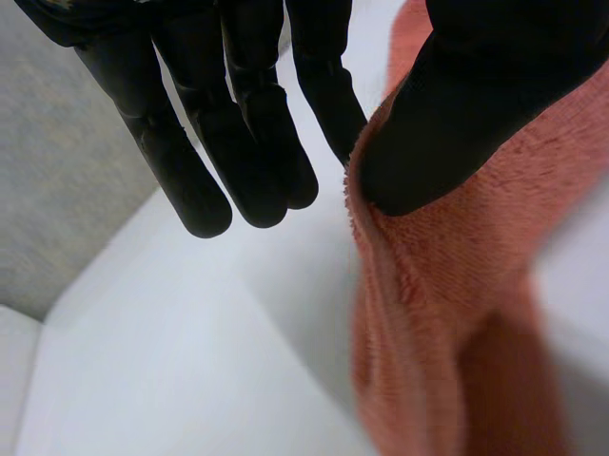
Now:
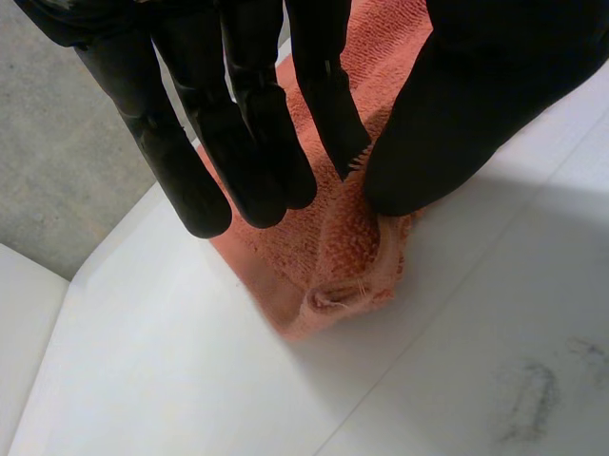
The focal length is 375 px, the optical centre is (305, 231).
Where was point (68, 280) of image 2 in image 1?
[41, 322]
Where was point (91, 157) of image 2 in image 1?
[61, 207]
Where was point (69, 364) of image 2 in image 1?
[53, 423]
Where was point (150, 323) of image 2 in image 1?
[127, 400]
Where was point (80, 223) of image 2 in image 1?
[50, 267]
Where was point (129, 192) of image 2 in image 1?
[98, 236]
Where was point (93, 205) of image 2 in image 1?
[63, 250]
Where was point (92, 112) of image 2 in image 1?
[61, 166]
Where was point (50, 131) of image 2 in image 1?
[20, 185]
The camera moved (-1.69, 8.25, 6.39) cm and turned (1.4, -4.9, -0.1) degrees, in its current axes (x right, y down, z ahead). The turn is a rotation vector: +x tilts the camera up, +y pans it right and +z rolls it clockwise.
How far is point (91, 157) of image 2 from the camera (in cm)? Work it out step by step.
Match in image 1: (61, 207)
Lens distortion: small
Corrected for the turn = (61, 207) rotated by (-1.4, 4.9, 0.1) degrees = (105, 217)
Shift in y = 217 - 157 = 60 px
Pixels from centre = 217 - 231 = -14 px
Depth = (focal length · move down - pixels from centre · move ahead) / shift = (375 · 8.25 - (-14) · 6.39) / 60 = (3093.75 - (-89.46)) / 60 = 3183.21 / 60 = 53.1 cm
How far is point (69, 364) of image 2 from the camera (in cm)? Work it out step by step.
Match in image 1: (53, 423)
Lens distortion: small
Corrected for the turn = (53, 423) rotated by (-1.4, 4.9, 0.1) degrees = (94, 424)
Shift in y = 424 - 364 = 60 px
Pixels from centre = 424 - 231 = 193 px
Depth = (focal length · move down - pixels from centre · move ahead) / shift = (375 · 8.25 - 193 · 6.39) / 60 = (3093.75 - 1233.27) / 60 = 1860.48 / 60 = 31.0 cm
